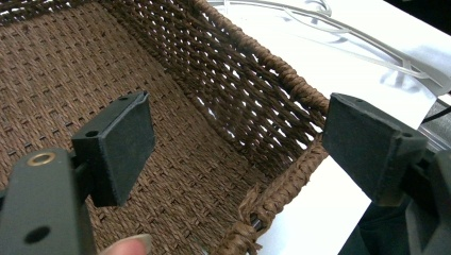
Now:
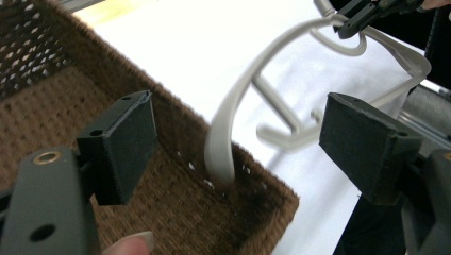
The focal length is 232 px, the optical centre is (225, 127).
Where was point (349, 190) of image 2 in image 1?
hidden
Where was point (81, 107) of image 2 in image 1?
[101, 41]
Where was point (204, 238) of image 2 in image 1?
[218, 185]
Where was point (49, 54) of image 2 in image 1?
out of view
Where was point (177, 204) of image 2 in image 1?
[191, 147]
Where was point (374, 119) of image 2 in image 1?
on the gripper
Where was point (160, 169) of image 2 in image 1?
[177, 110]
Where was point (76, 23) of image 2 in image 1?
out of view
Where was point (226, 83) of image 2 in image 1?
hidden
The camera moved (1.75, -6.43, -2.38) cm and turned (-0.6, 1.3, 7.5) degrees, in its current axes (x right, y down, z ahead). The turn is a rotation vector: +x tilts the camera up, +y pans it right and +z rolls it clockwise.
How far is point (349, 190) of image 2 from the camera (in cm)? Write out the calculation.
In image 1: hidden, so can't triangulate
Depth by eye ≈ 29.9 cm
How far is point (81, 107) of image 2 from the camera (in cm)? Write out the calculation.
In image 1: (101, 41)
Lens distortion: small
Corrected for the turn = (101, 41) rotated by (0.6, -1.3, -7.5) degrees = (83, 55)
Shift in y = 55 - 107 = -52 px
Pixels from centre = 55 - 127 = -72 px
Depth = (focal length * move down - pixels from centre * move ahead) / shift = (232 * (-6.43) - (-72) * (-2.38)) / (-52) = (-1491.76 - 171.36) / (-52) = -1663.12 / (-52) = 32.0 cm
